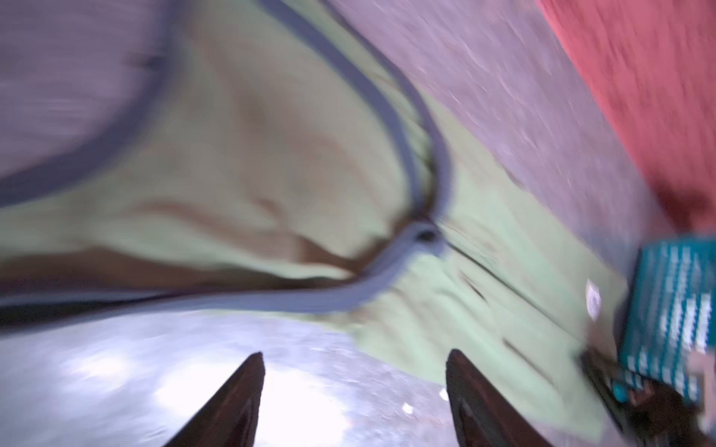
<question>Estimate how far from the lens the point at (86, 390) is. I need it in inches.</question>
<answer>5.6 in.</answer>
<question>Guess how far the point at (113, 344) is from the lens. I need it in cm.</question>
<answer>14.7 cm.</answer>
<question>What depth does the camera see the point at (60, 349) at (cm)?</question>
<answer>Roughly 13.7 cm from the viewpoint.</answer>
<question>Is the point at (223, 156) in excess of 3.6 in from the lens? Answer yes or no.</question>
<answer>yes</answer>
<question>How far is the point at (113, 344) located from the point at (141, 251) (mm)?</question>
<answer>Straight line: 52 mm.</answer>
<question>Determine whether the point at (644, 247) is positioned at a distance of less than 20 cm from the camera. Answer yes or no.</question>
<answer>no</answer>
